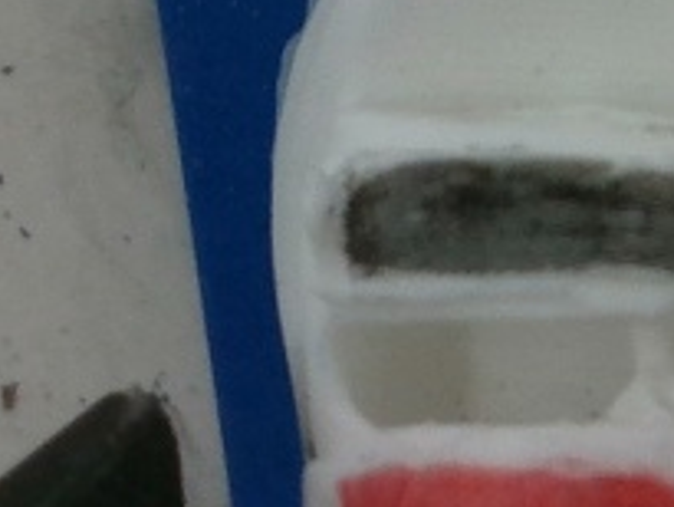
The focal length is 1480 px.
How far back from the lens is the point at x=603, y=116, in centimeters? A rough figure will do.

I'd say 10 cm.

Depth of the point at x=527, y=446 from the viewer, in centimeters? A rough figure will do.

About 10 cm from the camera.

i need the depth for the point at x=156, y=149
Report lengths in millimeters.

It's 144 mm away.

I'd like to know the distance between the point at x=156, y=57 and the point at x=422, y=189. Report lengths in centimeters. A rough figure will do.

I'd say 5 cm.

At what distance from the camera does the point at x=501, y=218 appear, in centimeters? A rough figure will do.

It's about 10 cm away.

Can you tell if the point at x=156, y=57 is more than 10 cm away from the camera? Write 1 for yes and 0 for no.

1

